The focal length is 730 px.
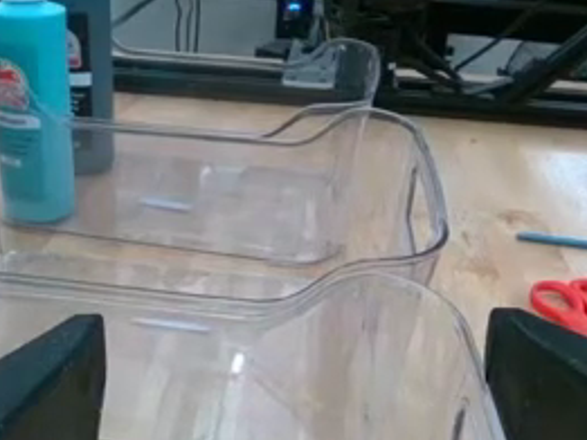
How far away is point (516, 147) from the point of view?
684 millimetres

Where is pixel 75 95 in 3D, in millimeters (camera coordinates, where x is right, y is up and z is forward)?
(-150, 86, 486)

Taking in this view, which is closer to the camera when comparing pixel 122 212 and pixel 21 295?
pixel 21 295

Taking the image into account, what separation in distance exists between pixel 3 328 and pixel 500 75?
0.68m

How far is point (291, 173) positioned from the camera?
473 millimetres

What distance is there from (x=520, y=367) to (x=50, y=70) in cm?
38.0

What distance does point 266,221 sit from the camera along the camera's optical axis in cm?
48.1

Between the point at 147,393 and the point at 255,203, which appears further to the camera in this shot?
the point at 255,203

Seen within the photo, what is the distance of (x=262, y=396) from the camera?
300 mm

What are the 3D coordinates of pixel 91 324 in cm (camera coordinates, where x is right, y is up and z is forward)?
(-2.9, -1.5, 10.0)

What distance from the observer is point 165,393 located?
0.30m

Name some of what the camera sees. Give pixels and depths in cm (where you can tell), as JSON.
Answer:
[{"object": "light blue bottle", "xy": [32, 88], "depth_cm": 41.7}, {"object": "dark bottle", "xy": [82, 43]}]

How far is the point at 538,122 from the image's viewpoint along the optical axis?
74.1 centimetres

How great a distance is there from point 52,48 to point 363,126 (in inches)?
7.38

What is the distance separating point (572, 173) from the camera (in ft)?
2.06

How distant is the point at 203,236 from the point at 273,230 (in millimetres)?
46

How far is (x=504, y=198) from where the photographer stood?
1.886 ft

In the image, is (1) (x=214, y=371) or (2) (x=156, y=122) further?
(2) (x=156, y=122)
